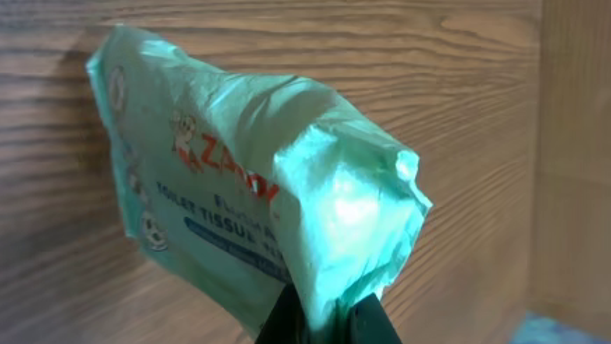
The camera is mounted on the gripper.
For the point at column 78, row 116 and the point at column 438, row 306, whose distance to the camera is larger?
I'd go with the point at column 438, row 306.
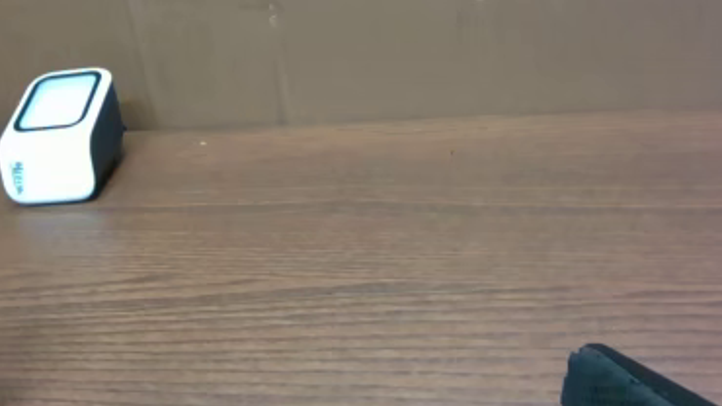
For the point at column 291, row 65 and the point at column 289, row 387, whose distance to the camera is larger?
I'd go with the point at column 291, row 65.
